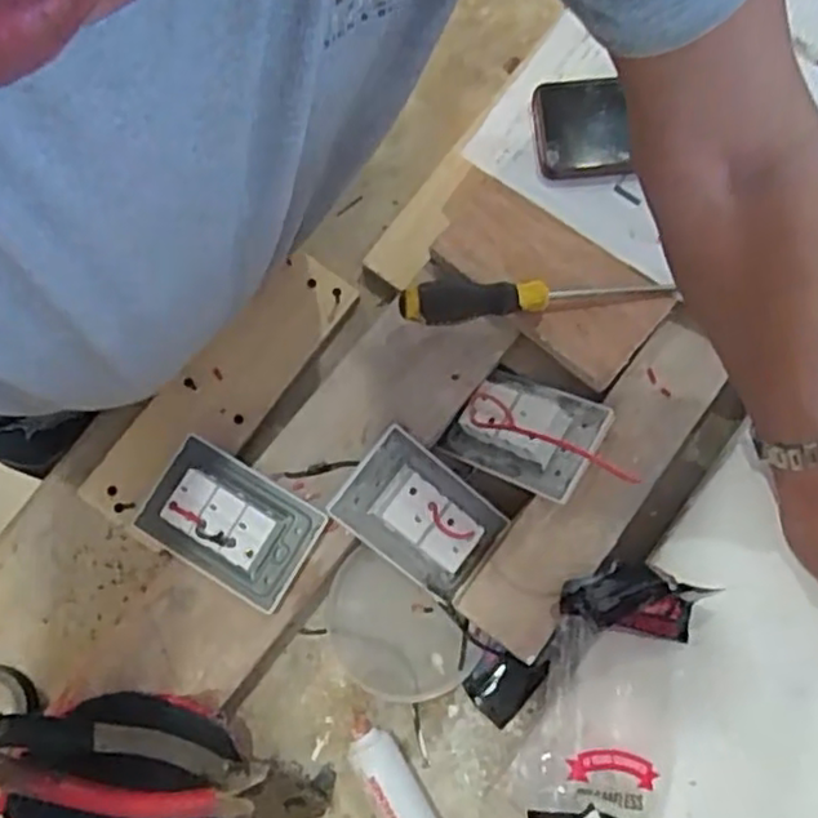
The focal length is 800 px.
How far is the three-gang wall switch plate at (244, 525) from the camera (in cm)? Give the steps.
Edges: (159, 480), (301, 568)
True size ≈ 11.4 cm
Apparent size = √((301 - 159)² + (568 - 480)²) = 167 px
Depth = focal length × true size / apparent size = 800 × 11.4 / 167 = 54.6 cm
